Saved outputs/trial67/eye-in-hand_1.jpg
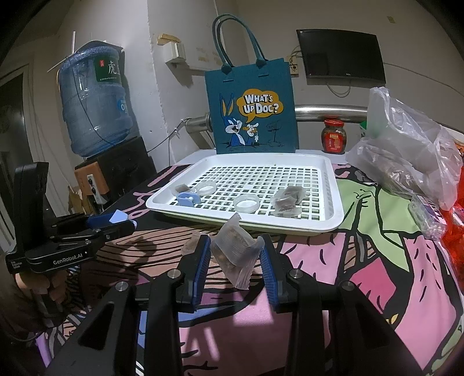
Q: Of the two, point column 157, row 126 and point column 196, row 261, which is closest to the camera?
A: Point column 196, row 261.
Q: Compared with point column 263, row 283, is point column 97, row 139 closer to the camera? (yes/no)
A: No.
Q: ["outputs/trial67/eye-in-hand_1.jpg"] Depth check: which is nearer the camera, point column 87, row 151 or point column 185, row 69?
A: Point column 87, row 151.
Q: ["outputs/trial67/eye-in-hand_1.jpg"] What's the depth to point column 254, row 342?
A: 11.3 cm.
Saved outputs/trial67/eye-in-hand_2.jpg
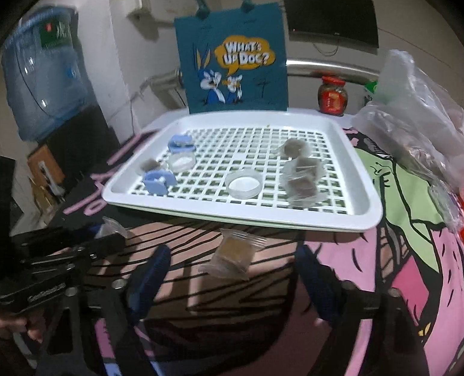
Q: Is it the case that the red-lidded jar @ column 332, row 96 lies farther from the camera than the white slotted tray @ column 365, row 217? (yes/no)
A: Yes.
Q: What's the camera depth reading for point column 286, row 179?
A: 18.5 cm.
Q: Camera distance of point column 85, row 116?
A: 37.0 cm.
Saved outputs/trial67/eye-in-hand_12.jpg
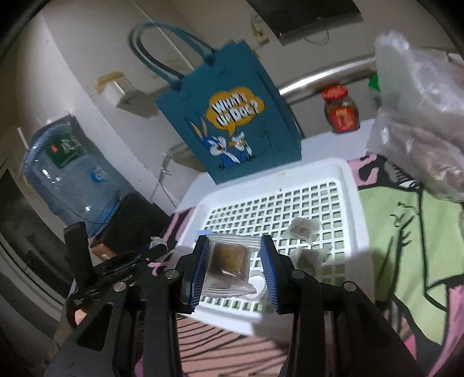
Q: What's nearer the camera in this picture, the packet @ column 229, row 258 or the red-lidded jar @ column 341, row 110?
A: The packet.
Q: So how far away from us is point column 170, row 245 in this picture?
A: 41.5 cm.
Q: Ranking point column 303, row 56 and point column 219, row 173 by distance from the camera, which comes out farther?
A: Point column 303, row 56.
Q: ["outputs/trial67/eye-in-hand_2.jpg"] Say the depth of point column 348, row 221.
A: 12.4 cm.
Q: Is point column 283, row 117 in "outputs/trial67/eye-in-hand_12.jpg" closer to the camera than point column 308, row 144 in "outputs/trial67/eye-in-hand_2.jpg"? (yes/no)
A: No.
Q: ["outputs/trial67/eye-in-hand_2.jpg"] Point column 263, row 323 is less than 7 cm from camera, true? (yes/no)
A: No.
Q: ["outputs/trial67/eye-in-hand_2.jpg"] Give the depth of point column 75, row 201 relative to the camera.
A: 25.2 cm.
